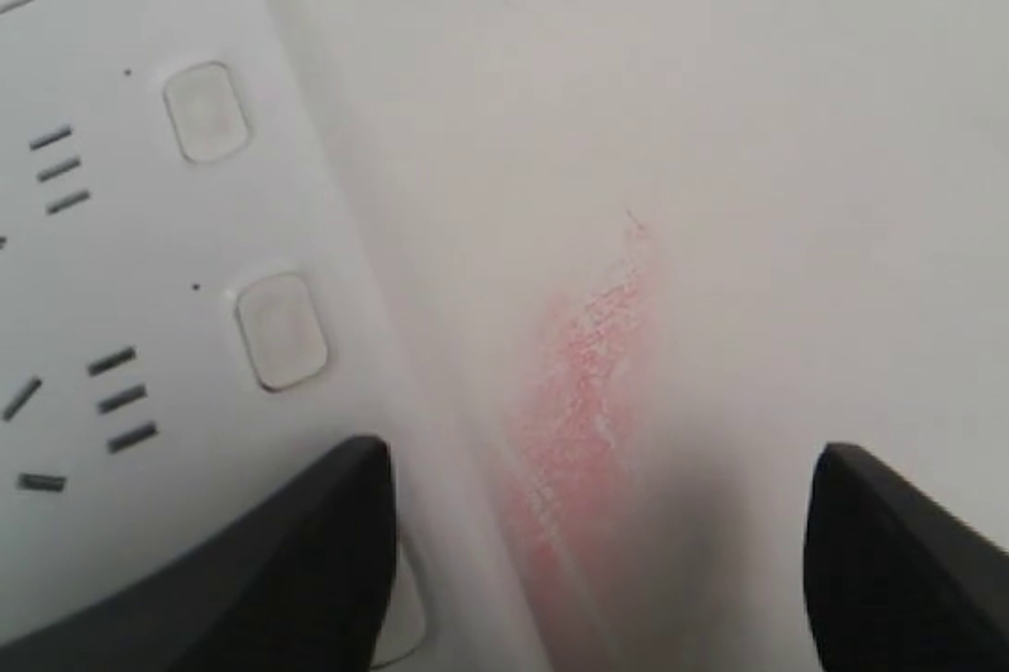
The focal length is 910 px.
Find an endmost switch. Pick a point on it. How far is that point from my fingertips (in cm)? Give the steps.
Where the fingertips would meet: at (600, 559), depth: about 12.0 cm
Endmost switch: at (278, 315), depth: about 14.0 cm
Forward = object depth - fingertip depth = 14.0 - 12.0 = 2.0 cm
Right of the fingertips: about -4.9 cm
Down from the fingertips: about -3.2 cm
Straight-line distance = sqrt(forward^2 + right^2 + down^2) = sqrt(2.0^2 + (-4.9)^2 + (-3.2)^2) = 6.2 cm
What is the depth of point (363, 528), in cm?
10.7
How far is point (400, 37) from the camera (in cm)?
18.6
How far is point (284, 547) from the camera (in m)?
0.087
